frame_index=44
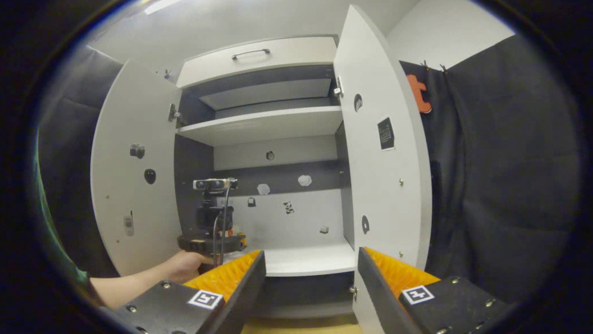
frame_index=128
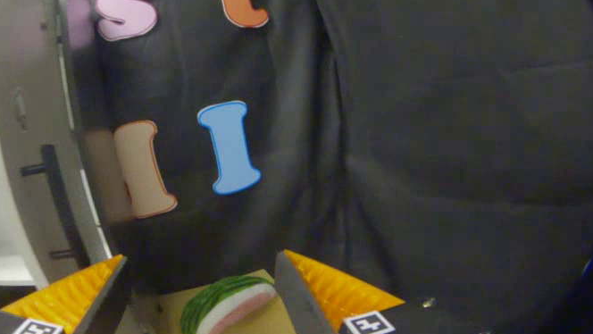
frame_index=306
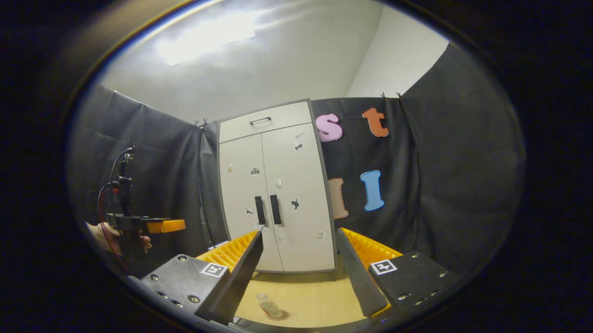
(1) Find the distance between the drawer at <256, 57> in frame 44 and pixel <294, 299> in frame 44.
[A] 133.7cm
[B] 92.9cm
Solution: B
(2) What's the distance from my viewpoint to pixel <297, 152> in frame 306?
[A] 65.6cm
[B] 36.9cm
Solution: A
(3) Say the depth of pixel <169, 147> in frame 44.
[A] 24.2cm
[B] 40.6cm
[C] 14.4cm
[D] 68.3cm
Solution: B
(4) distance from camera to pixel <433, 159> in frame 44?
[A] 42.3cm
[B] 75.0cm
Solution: B
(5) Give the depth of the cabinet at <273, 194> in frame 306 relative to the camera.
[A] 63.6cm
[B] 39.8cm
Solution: A
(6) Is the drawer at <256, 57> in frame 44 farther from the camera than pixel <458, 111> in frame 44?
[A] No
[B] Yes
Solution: A
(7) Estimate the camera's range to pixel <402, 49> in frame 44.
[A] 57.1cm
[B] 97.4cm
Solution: B
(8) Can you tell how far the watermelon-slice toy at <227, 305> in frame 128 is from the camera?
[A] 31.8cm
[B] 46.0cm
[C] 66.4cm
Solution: C
